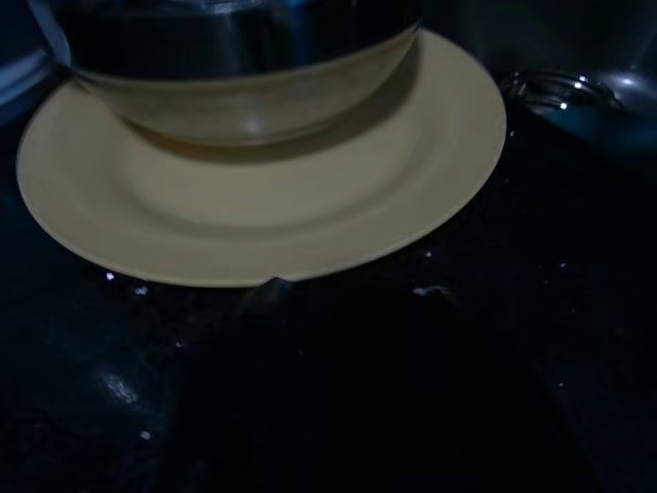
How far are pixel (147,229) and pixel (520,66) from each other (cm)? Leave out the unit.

46.8

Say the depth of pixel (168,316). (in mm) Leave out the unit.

138

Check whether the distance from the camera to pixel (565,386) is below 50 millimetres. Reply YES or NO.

NO

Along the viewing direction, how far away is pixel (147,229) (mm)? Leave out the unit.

154

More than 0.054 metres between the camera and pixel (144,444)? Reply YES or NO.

YES

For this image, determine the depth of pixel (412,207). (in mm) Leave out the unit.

155

